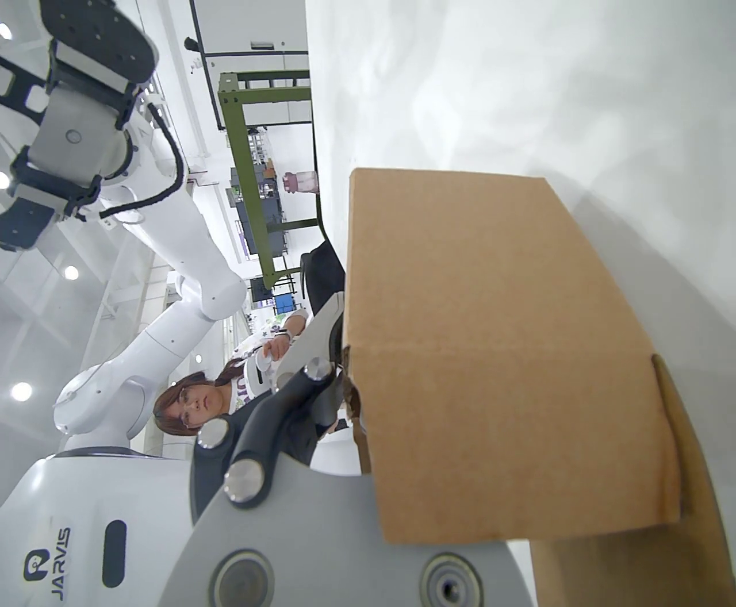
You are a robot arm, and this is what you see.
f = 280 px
For the point at [79, 358] and the cardboard panel located at [489, 345], which is farther from the camera?
The point at [79, 358] sits farther back.
In this picture, how far from the camera is the point at [509, 338]?
Estimated at 0.07 meters.
Tell me the distance from the viewpoint to the point at [243, 127].
0.70 meters.
Which is closer to the camera if you compare the point at [193, 135] and the point at [81, 196]?
The point at [81, 196] sits closer.
